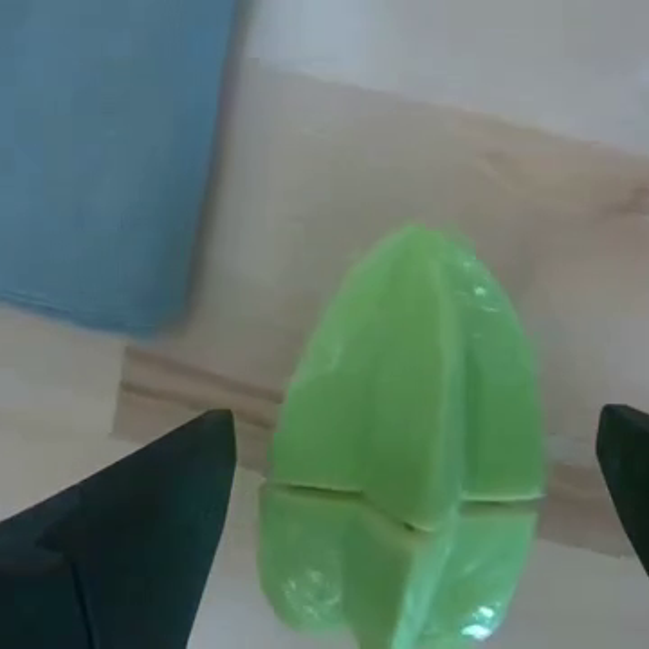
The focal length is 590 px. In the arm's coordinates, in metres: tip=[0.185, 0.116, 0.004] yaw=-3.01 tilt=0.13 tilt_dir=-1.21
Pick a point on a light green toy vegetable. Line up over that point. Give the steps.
Light green toy vegetable: pixel (402, 489)
Going straight down, the gripper lands at: (420, 426)
Error right in the image ≈ -0.004 m
Error up in the image ≈ -0.005 m
Image right, in the arm's axes = (cos(yaw), sin(yaw)) = (cos(-3.01), sin(-3.01)) = (-0.991, -0.131)
Image up, in the arm's axes = (-sin(yaw), cos(yaw)) = (0.131, -0.991)
Move = error right * image right + error up * image up = -0.004 * (-0.991, -0.131) + (-0.005) * (0.131, -0.991) = (0.003, 0.005) m
New position = tip + move = (0.185, 0.116) + (0.003, 0.005) = (0.188, 0.121) m
Length of the move = sqrt(0.003^2 + 0.005^2) = 0.006 m
Lined up before the move (within 0.02 m)? 0.006 < 0.02, so yes
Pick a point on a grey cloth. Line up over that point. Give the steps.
Grey cloth: pixel (2, 119)
Going straight down, the gripper lands at: (420, 426)
Error right in the image ≈ -0.078 m
Error up in the image ≈ 0.055 m
Image right, in the arm's axes = (cos(yaw), sin(yaw)) = (cos(-3.01), sin(-3.01)) = (-0.991, -0.131)
Image up, in the arm's axes = (-sin(yaw), cos(yaw)) = (0.131, -0.991)
Move = error right * image right + error up * image up = -0.078 * (-0.991, -0.131) + 0.055 * (0.131, -0.991) = (0.085, -0.044) m
New position = tip + move = (0.185, 0.116) + (0.085, -0.044) = (0.270, 0.072) m
Length of the move = sqrt(0.085^2 + (-0.044)^2) = 0.096 m
Lined up before the move (within 0.02 m)? 0.096 >= 0.02, so no
